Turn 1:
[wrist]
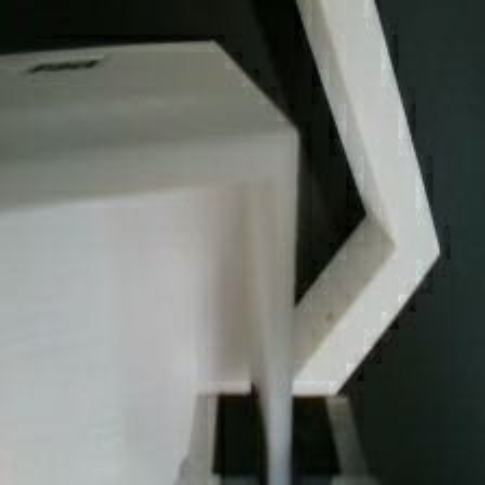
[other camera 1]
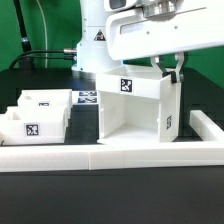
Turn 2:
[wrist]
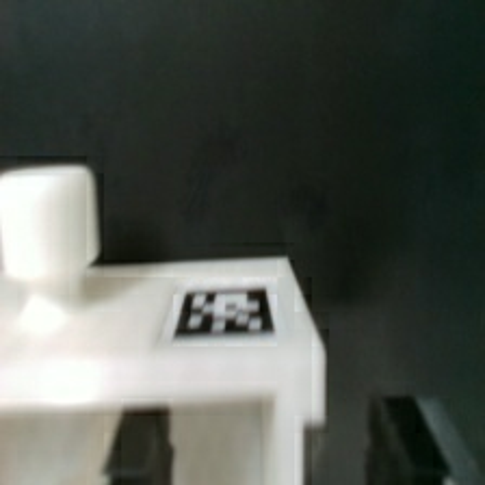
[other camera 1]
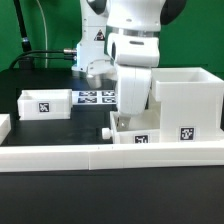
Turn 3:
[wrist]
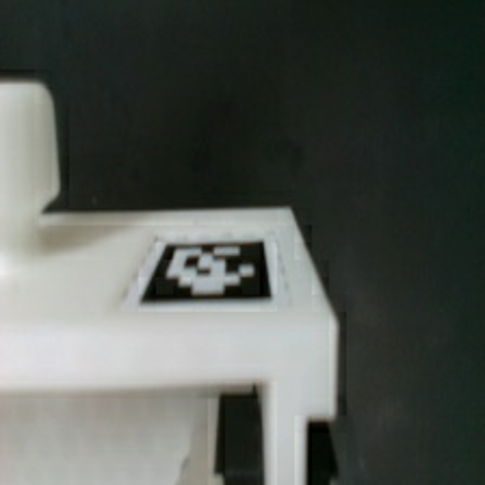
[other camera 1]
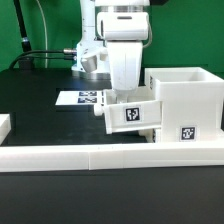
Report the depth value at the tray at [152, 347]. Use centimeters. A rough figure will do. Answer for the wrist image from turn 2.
Around 7 cm

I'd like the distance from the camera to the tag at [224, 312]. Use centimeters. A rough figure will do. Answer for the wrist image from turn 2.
Around 7 cm

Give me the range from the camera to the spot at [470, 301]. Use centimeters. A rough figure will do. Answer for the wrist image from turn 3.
Around 13 cm

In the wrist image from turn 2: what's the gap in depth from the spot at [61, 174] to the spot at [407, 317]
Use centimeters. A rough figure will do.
Around 3 cm

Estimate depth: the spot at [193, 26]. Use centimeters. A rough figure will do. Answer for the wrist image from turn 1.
Around 16 cm

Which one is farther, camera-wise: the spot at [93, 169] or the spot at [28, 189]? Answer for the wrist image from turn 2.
The spot at [93, 169]

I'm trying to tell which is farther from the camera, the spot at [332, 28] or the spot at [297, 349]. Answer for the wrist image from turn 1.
The spot at [297, 349]

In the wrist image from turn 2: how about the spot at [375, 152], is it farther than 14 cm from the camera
No

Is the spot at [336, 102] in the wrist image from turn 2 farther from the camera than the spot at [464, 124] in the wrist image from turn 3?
No

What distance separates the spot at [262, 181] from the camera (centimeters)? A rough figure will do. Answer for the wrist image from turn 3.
Around 13 cm

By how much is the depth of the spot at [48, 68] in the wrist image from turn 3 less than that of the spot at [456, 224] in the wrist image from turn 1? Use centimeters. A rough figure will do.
9 cm

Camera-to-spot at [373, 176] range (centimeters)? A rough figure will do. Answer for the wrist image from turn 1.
Around 16 cm

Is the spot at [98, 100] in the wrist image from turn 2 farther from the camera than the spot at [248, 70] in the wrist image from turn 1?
No

